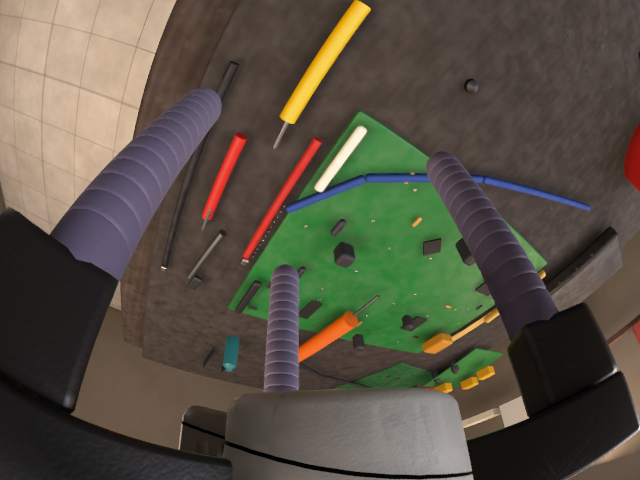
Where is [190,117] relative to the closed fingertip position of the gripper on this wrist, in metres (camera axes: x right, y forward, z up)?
(-0.036, -0.062, 0.011)

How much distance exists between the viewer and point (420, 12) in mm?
349

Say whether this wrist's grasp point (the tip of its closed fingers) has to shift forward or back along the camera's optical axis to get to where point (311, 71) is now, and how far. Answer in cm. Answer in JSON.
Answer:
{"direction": "forward", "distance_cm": 26.6}

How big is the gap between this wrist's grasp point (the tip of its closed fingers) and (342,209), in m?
0.490

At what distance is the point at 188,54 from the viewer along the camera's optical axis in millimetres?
421

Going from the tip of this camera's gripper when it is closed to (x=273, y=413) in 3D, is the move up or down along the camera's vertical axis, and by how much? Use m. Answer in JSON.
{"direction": "down", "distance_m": 0.052}

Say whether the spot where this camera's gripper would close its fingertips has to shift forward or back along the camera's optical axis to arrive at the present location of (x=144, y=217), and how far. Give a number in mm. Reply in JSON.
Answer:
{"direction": "back", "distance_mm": 87}

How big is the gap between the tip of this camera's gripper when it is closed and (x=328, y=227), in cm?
52.1

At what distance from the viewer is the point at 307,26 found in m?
0.371

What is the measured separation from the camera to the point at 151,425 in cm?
183.6

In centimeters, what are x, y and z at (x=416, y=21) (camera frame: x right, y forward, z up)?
(16.1, 36.1, 36.5)

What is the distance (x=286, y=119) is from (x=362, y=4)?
23.4cm

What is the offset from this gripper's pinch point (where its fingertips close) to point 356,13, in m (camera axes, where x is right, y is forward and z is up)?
(0.059, 0.197, 0.316)

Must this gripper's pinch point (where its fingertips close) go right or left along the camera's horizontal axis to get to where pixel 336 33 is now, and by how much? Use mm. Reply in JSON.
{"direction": "right", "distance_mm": 29}

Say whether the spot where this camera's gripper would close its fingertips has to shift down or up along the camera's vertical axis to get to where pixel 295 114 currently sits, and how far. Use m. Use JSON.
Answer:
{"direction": "up", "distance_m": 0.187}

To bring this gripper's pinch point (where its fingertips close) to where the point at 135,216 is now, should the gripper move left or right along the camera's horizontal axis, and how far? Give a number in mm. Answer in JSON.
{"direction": "left", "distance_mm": 32}

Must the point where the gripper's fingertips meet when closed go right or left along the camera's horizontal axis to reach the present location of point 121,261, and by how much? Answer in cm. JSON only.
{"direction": "left", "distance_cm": 3.2}

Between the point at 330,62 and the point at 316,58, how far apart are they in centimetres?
2.3

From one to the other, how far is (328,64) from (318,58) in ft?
0.062

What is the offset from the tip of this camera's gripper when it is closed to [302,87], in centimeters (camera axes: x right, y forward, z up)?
(-2.5, 28.4, 22.3)
